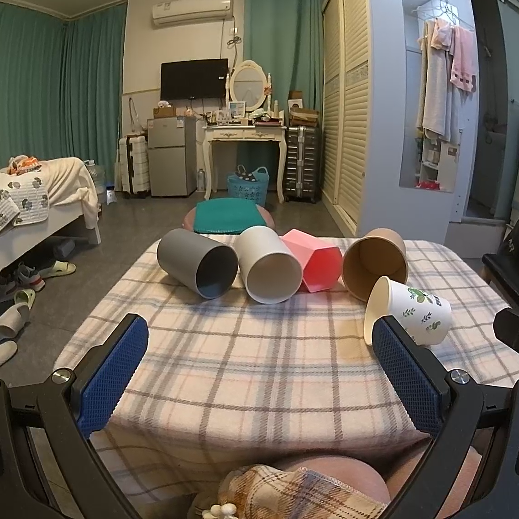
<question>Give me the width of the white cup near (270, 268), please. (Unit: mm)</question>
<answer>65mm</answer>
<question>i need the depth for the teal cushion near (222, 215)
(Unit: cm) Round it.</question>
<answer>79cm</answer>
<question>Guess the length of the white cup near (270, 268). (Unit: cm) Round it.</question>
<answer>11cm</answer>
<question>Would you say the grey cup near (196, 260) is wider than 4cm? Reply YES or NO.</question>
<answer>YES</answer>
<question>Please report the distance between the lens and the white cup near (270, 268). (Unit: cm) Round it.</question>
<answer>33cm</answer>
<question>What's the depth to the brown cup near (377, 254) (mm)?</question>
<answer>343mm</answer>
